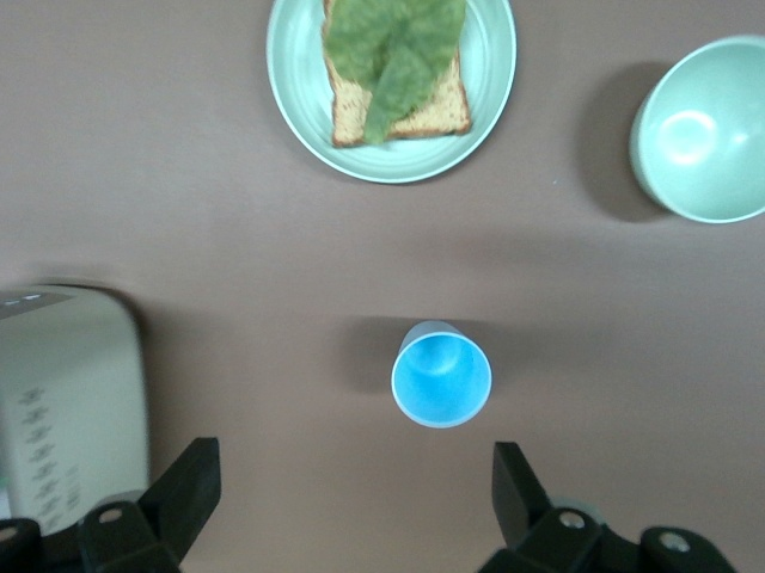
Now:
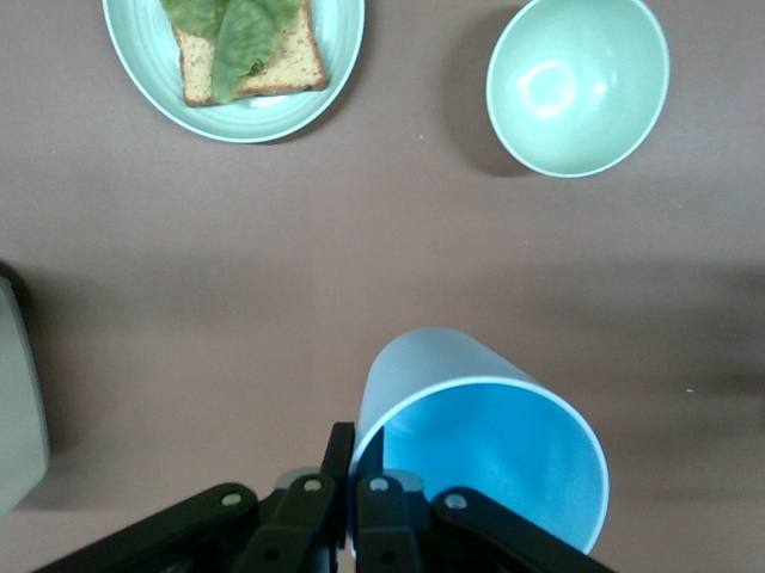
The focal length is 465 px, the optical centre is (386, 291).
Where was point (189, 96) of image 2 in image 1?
[338, 137]
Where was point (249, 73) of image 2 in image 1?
[401, 117]
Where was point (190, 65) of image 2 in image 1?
[342, 108]
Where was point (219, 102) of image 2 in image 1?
[368, 142]
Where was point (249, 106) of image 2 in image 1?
[390, 149]
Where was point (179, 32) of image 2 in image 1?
[336, 79]
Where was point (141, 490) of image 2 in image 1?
[233, 538]
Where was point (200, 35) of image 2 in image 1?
[356, 81]
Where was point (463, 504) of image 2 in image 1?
on the gripper
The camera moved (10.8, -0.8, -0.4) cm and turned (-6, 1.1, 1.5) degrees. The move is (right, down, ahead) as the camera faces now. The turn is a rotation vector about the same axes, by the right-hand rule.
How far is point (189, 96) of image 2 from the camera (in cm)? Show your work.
In image 1: (338, 137)
Lens distortion: small
Without the rotation = (338, 137) rotated by (6, -1.1, -1.5) degrees = (322, 82)
Shift in x = 322 - 189 = 133 px
Pixels from centre = 322 - 386 = -64 px
Depth = (focal length · move right - pixels from centre · move ahead) / shift = (465 · 10.8 - (-64) · (-0.4)) / 133 = (5022 - 25.6) / 133 = 4996.4 / 133 = 37.6 cm
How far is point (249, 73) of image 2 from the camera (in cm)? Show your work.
In image 1: (401, 117)
Lens distortion: small
Without the rotation = (401, 117) rotated by (6, -1.1, -1.5) degrees = (387, 59)
Shift in x = 387 - 249 = 138 px
Pixels from centre = 387 - 386 = 1 px
Depth = (focal length · move right - pixels from centre · move ahead) / shift = (465 · 10.8 - 1 · (-0.4)) / 138 = (5022 - (-0.4)) / 138 = 5022.4 / 138 = 36.4 cm
